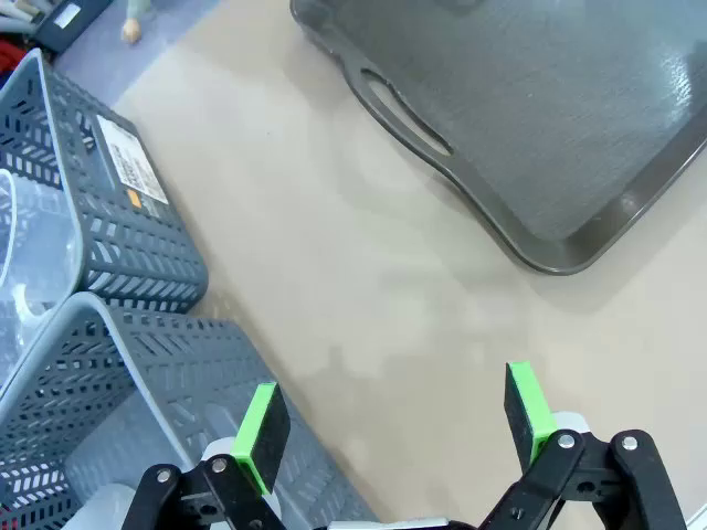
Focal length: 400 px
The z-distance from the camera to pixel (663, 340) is twenty centimetres.
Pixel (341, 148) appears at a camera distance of twenty-six centimetres.
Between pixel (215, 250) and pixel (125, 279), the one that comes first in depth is pixel (125, 279).
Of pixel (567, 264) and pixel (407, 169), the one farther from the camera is pixel (407, 169).
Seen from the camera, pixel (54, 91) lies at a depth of twenty centimetres.
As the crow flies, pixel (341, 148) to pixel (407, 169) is five centimetres.
